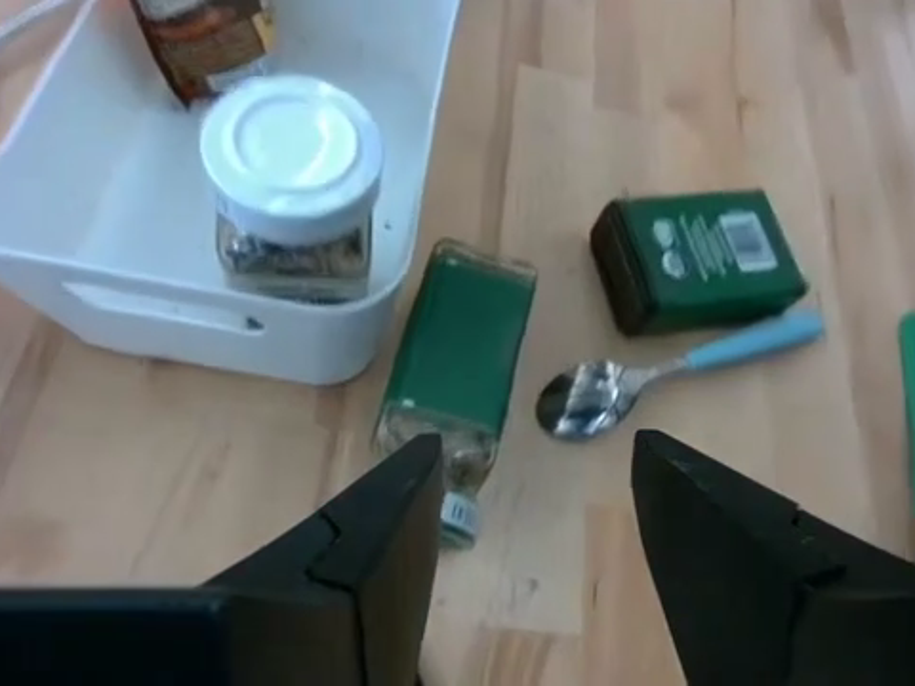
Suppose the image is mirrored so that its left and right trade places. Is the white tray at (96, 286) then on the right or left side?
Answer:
Right.
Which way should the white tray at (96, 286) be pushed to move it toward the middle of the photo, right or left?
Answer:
Right.
